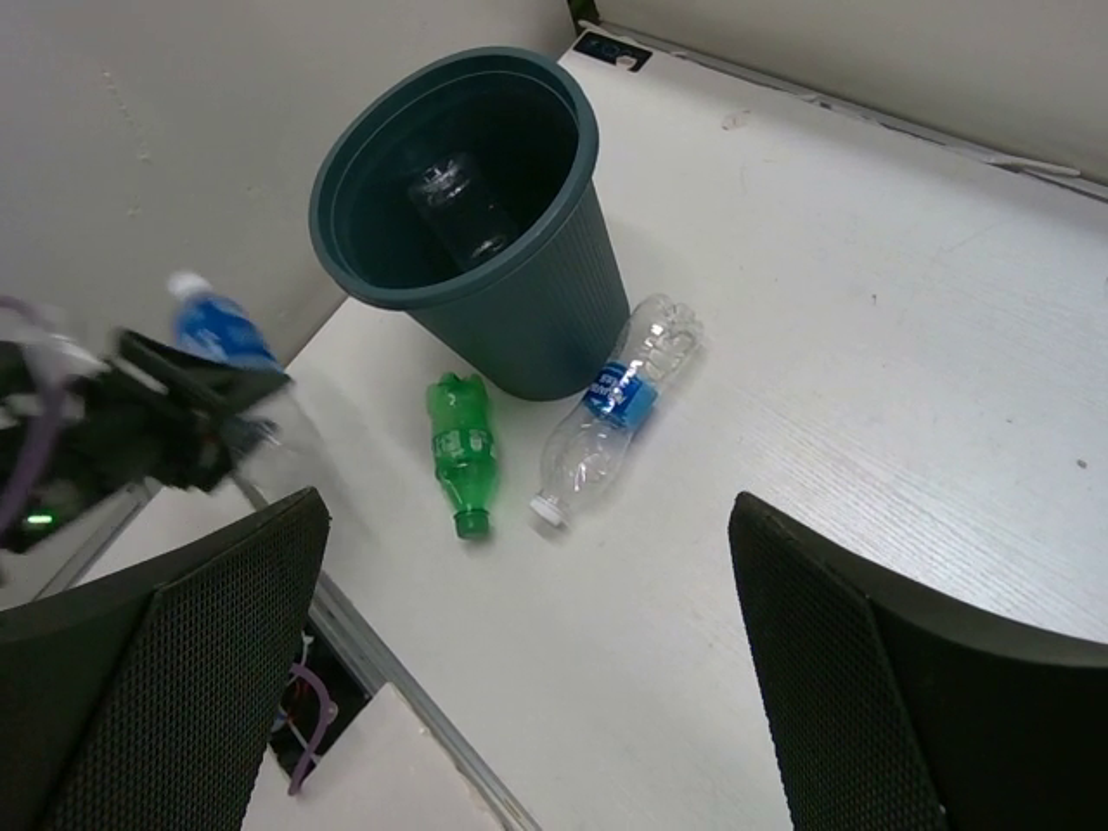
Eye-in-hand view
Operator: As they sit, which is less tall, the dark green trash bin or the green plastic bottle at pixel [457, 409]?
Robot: green plastic bottle
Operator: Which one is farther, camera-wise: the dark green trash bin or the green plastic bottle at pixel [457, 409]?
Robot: green plastic bottle
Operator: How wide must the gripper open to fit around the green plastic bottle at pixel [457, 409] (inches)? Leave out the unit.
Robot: 2.1
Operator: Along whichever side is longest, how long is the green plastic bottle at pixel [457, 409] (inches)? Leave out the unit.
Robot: 6.2
